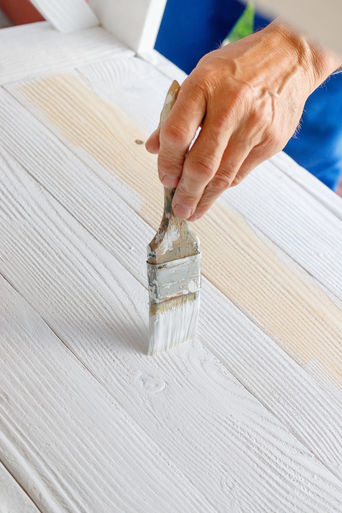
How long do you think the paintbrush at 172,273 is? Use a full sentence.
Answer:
The length of the paintbrush at 172,273 is about 0.200m.
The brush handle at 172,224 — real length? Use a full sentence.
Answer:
A ruler laid along the brush handle at 172,224 would read about 0.130m.
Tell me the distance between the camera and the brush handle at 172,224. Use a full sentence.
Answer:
From where the picture was taken, the brush handle at 172,224 is about 0.570m away.
